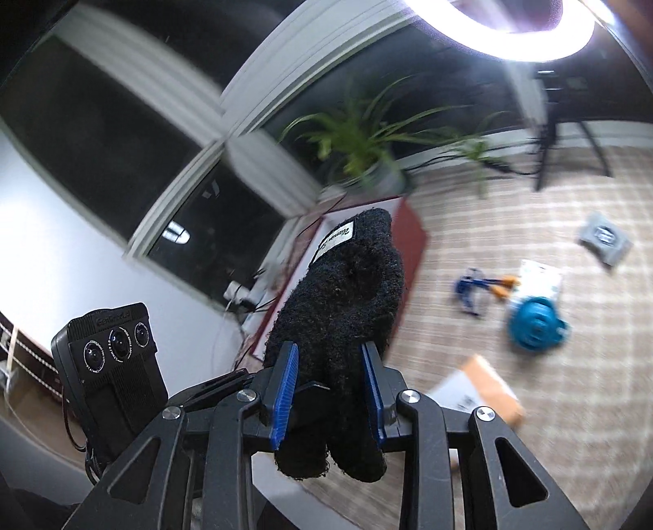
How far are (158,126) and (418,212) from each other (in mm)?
749

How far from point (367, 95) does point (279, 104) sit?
0.219 metres

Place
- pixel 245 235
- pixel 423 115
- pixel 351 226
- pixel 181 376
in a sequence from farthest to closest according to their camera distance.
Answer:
1. pixel 245 235
2. pixel 181 376
3. pixel 423 115
4. pixel 351 226

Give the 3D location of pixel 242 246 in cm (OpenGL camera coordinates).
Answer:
(-25.2, 11.4, -72.4)

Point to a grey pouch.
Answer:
[604,237]

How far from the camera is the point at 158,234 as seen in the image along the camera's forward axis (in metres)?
0.538

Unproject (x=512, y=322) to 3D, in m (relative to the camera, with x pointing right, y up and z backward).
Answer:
(0.210, -0.043, -0.226)

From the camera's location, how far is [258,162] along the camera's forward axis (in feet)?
2.217

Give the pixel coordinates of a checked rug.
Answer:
(551,400)

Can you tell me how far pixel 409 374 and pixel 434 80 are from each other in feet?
1.758

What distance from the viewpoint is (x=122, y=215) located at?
46.5cm

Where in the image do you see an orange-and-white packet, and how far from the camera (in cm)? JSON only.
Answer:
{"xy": [478, 391], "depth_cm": 20.0}

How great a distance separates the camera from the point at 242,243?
2.367 ft

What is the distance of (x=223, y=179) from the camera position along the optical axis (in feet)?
2.195

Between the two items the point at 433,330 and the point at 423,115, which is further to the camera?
the point at 423,115

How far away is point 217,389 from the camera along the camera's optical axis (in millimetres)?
143

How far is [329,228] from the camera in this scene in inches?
19.85

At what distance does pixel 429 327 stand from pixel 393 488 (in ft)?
0.736

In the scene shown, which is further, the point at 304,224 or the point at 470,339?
the point at 304,224

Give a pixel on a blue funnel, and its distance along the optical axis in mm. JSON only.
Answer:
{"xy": [535, 326], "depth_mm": 187}

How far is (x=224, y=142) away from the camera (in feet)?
2.007
